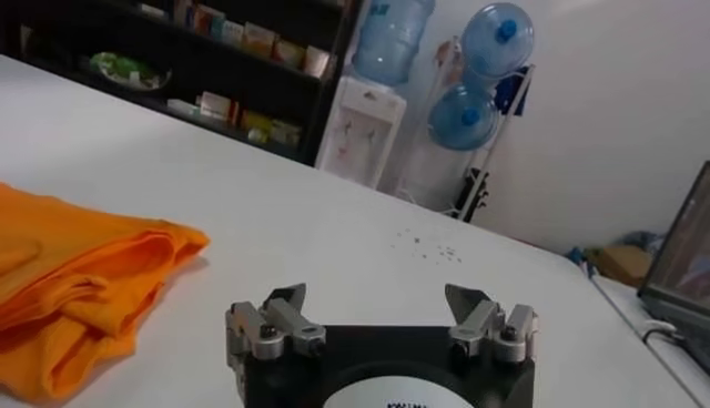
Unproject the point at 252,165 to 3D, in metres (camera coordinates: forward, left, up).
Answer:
(0.610, 0.180, 0.067)

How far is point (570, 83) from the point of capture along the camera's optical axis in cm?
176.6

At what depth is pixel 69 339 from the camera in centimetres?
23.4

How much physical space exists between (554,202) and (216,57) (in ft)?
6.441

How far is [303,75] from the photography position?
1596mm

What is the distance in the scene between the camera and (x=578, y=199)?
6.525 feet

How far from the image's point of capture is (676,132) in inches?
70.99

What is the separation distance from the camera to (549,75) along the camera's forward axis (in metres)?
1.762

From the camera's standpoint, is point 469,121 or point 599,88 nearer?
point 469,121

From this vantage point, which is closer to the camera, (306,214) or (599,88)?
(306,214)

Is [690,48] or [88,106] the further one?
[690,48]

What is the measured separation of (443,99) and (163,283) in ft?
4.807

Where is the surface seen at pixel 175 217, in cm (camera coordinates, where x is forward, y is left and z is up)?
(41.2, 20.9, -1.4)

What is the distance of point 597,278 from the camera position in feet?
2.157

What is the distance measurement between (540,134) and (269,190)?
1.744 m

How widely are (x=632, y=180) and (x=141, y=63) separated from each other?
8.629ft

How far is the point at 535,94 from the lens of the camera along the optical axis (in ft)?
5.916

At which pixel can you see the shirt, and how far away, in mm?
[77,266], 265 mm
